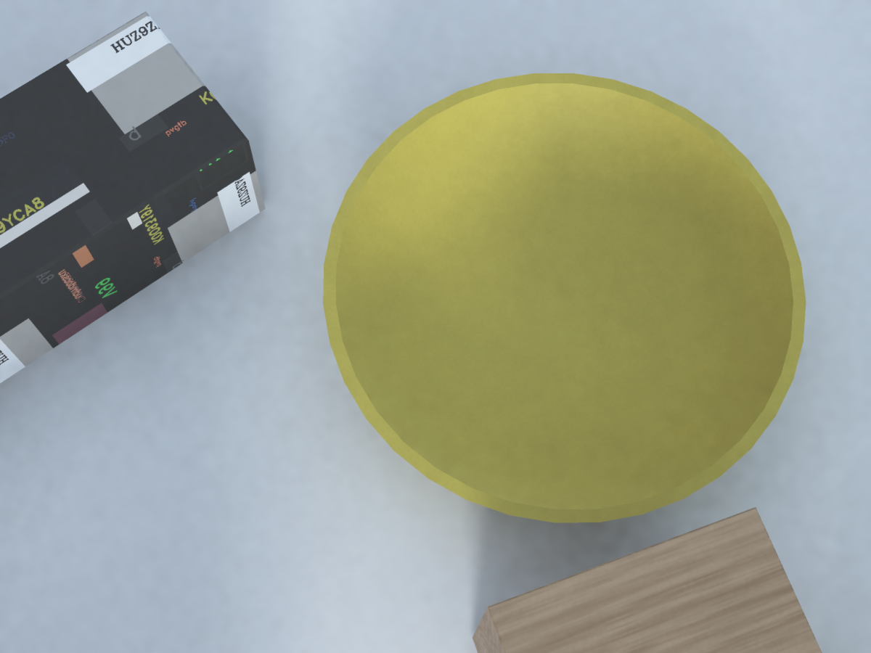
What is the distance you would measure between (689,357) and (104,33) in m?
0.181

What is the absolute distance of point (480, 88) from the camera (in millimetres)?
314

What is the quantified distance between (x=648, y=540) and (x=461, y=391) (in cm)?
5.8

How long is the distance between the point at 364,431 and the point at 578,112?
0.097 metres

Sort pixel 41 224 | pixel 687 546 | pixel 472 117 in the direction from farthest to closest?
1. pixel 472 117
2. pixel 41 224
3. pixel 687 546

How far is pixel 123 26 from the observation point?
0.301 meters

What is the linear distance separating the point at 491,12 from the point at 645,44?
44 mm

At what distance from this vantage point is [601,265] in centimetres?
32.1

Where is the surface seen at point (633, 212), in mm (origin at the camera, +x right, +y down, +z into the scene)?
(51, -29, 325)

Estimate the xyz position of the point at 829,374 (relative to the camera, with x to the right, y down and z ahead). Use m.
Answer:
(0.099, 0.012, 0.317)

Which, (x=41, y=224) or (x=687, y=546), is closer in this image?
(x=687, y=546)

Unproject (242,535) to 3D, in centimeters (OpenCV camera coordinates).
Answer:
(-4.6, 5.0, 30.0)

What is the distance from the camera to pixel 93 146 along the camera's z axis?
11.43 inches

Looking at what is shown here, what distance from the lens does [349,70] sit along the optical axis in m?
0.343

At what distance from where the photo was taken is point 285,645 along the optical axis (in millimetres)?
291

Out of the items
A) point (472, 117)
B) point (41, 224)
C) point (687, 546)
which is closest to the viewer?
point (687, 546)

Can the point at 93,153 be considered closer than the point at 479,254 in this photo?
Yes

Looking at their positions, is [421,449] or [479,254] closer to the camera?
[421,449]

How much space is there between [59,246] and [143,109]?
0.126 feet

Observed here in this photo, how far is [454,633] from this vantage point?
293 millimetres

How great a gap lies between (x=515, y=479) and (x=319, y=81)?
12.5cm

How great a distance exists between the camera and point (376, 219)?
30.9 centimetres

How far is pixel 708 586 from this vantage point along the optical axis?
24.2cm
